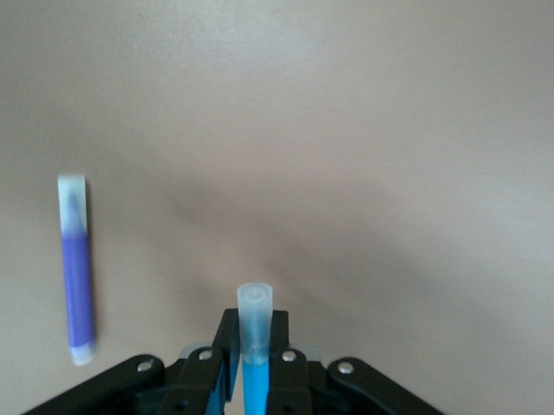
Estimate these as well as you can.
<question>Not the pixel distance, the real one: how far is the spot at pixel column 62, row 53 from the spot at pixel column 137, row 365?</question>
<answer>18.7 centimetres</answer>
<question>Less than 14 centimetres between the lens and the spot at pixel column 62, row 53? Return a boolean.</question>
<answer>False</answer>
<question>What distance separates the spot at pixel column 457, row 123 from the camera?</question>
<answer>19.7 centimetres</answer>
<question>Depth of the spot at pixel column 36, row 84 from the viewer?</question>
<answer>20.6 centimetres</answer>
